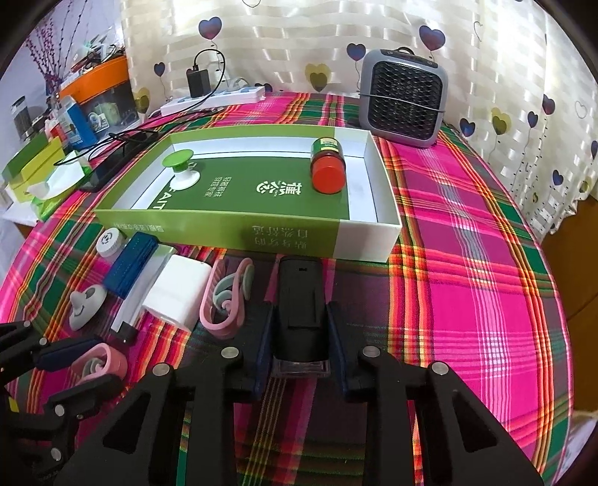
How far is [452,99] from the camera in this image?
351 mm

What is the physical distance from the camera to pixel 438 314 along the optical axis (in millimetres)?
122

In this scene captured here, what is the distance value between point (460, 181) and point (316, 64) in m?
0.41

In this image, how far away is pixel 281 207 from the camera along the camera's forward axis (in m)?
0.18

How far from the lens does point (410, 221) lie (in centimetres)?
17.3

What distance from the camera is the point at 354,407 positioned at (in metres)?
0.09

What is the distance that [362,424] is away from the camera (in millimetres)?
86

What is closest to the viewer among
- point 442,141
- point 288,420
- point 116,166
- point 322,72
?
point 288,420

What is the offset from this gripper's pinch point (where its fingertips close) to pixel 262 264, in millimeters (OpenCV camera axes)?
(-23, -28, 19)

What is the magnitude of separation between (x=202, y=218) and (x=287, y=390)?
0.358 feet

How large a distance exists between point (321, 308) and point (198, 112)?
0.45 meters

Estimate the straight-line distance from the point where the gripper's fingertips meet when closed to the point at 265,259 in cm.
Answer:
4.3

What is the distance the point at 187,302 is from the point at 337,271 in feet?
0.30

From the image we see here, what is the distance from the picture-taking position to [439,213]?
0.18m

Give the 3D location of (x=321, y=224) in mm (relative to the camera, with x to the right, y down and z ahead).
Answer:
(13, -14, 126)

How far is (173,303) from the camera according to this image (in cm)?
10.9

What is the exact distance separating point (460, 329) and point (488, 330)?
0.090 ft

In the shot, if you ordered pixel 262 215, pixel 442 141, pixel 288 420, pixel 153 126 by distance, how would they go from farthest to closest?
pixel 153 126
pixel 442 141
pixel 262 215
pixel 288 420

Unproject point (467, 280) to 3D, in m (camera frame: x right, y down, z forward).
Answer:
(0.126, 0.022, 0.136)

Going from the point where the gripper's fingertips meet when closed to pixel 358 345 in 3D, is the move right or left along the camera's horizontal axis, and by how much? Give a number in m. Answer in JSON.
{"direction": "right", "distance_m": 0.023}

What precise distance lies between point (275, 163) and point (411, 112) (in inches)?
7.47

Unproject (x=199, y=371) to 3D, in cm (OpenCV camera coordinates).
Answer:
(-3.5, 4.2, 6.8)

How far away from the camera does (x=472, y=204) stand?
193mm

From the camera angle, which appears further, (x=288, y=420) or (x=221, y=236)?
(x=221, y=236)

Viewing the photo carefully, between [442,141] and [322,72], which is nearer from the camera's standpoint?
[442,141]

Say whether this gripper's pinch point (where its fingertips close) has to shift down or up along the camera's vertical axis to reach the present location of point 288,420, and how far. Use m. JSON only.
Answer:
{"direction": "down", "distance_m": 0.046}

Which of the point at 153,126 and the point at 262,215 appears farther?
the point at 153,126
